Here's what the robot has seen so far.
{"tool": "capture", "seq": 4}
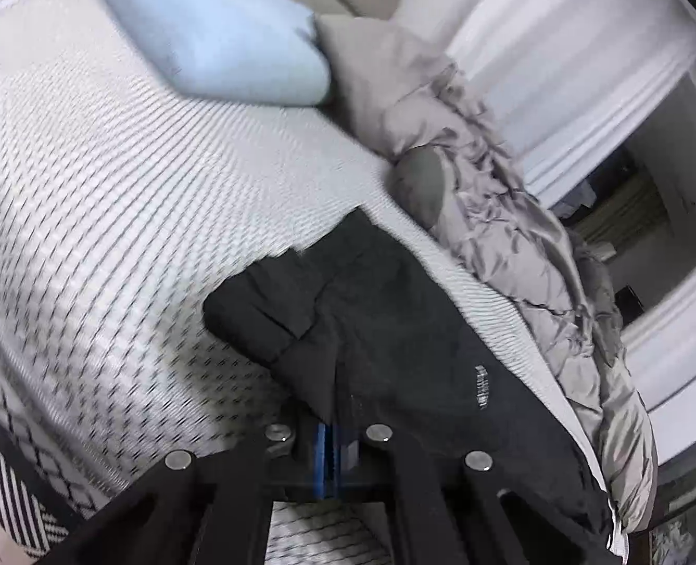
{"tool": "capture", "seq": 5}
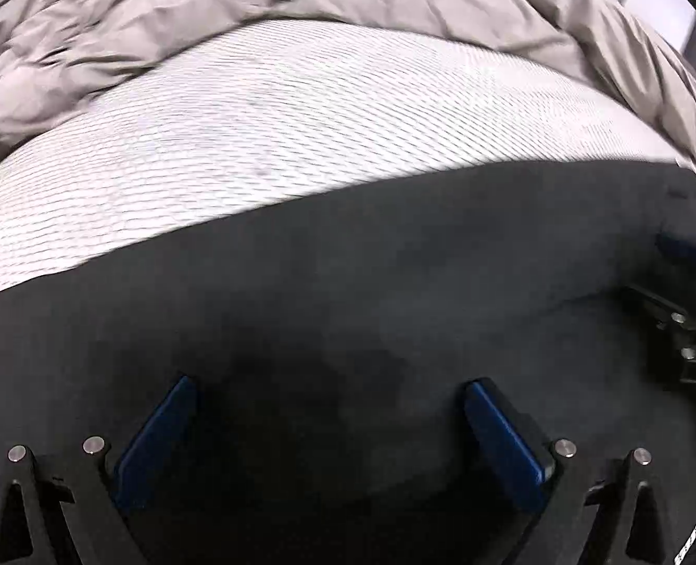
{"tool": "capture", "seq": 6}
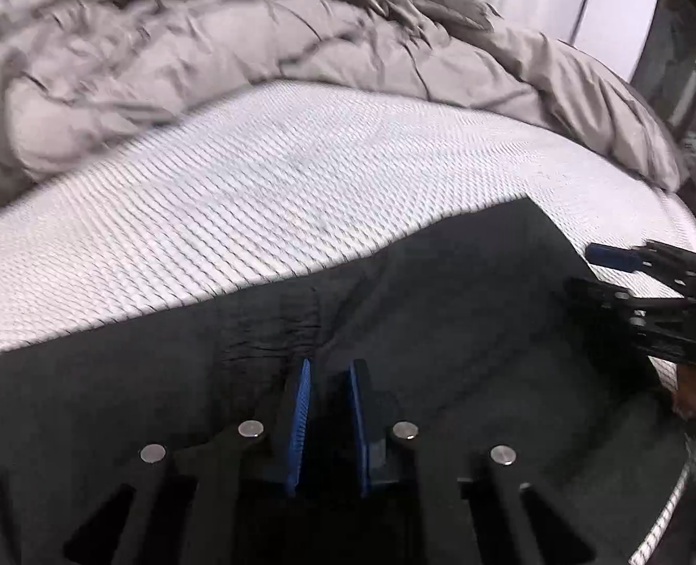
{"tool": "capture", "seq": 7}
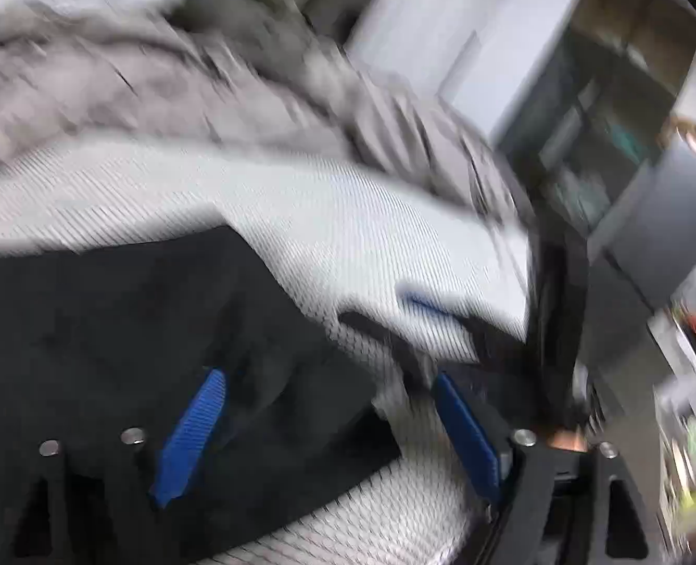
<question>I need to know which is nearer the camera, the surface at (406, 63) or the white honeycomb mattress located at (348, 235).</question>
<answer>The white honeycomb mattress located at (348, 235).</answer>
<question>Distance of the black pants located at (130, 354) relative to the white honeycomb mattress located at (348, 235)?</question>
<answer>37.5 centimeters.</answer>
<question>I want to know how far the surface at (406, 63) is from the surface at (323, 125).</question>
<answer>164.3 centimeters.</answer>
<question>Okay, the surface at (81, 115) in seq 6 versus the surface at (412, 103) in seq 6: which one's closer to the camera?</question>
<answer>The surface at (81, 115) in seq 6.</answer>
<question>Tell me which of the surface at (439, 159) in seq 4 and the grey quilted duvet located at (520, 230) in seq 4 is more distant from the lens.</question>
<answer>The grey quilted duvet located at (520, 230) in seq 4.</answer>
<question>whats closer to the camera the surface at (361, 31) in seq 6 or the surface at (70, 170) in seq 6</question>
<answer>The surface at (70, 170) in seq 6.</answer>
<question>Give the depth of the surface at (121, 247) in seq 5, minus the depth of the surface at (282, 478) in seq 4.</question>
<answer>7.5 centimeters.</answer>
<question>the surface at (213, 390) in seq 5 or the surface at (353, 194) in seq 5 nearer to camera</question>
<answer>The surface at (213, 390) in seq 5.</answer>
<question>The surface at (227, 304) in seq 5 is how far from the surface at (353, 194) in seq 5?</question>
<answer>8.6 centimeters.</answer>
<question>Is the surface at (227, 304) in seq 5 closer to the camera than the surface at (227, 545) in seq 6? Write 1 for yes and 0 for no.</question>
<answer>0</answer>
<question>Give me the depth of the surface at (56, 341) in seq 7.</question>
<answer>18.2 centimeters.</answer>
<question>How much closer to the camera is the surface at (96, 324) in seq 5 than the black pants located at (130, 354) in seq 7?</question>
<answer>9.5 centimeters.</answer>
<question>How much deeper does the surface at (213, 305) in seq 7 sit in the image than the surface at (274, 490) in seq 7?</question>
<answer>7.8 centimeters.</answer>
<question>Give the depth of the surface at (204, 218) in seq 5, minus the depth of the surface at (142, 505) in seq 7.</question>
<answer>11.0 centimeters.</answer>
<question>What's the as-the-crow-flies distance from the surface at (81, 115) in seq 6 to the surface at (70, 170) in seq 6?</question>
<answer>6.6 centimeters.</answer>
